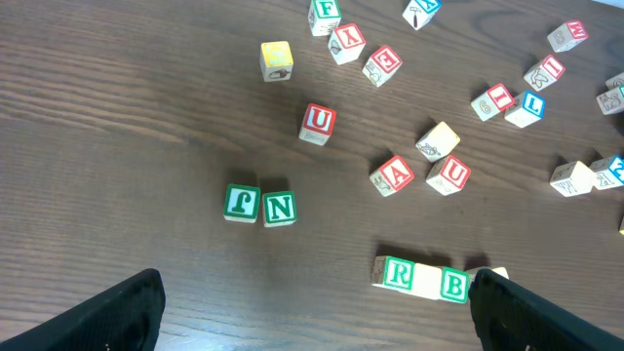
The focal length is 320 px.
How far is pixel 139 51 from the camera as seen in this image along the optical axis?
341 mm

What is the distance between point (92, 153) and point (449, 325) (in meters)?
0.40

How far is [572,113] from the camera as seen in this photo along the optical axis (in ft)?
1.47

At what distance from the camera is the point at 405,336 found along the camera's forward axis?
32.0 cm

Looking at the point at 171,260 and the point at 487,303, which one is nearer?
the point at 487,303

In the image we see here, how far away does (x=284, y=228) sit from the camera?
32.4 centimetres

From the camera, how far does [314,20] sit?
0.37 m

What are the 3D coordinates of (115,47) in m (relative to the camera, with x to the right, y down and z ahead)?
(-0.213, -0.138, 0.337)

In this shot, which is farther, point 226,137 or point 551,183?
point 551,183

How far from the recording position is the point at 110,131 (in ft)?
1.03

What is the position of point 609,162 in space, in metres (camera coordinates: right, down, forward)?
(0.379, -0.017, 0.401)

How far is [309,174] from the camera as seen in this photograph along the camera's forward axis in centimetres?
34.4

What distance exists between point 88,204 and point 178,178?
8.3 cm

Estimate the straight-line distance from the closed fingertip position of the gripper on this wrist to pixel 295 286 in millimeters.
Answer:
229

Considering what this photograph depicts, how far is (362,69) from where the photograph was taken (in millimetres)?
393

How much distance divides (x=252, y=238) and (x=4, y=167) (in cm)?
23.4

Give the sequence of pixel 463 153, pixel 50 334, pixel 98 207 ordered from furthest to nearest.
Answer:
pixel 463 153 > pixel 98 207 > pixel 50 334

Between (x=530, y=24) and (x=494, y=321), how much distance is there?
56.2 centimetres

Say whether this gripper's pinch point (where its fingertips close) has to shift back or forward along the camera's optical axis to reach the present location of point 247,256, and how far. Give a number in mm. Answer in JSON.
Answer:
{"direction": "forward", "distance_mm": 214}

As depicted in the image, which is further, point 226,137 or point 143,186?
point 226,137

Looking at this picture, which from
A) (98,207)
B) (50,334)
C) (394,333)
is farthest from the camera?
(394,333)

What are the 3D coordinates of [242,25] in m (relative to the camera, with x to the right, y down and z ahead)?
(-0.085, -0.179, 0.375)

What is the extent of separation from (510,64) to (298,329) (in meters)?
0.45

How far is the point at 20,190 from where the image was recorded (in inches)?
11.19

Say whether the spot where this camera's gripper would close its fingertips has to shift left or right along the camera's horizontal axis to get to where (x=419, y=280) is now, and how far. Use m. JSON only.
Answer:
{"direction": "right", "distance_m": 0.104}

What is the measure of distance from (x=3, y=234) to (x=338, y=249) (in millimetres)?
302

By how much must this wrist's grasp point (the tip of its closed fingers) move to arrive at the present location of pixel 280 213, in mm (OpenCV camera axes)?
(-31, 1, 201)
